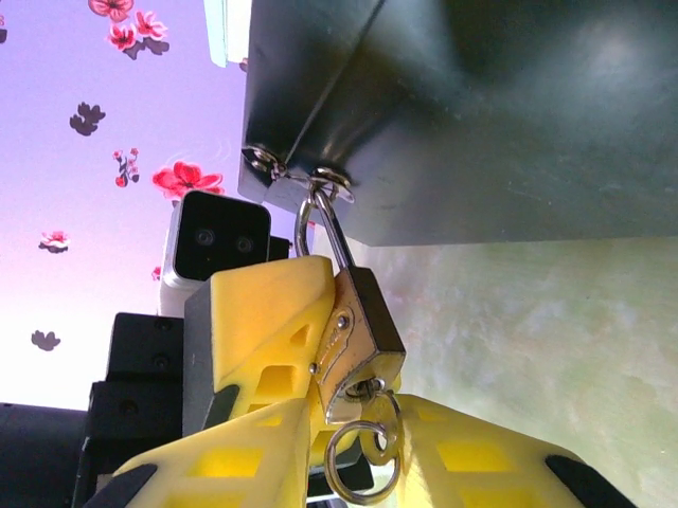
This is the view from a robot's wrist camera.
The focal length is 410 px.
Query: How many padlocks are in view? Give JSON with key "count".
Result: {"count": 1}
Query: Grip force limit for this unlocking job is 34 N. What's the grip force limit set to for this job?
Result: The grip force limit is 34 N.
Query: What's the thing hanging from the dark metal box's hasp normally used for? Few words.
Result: locking things shut
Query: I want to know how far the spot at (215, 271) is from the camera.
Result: 18.0 cm
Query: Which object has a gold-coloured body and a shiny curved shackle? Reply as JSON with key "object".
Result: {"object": "padlock"}
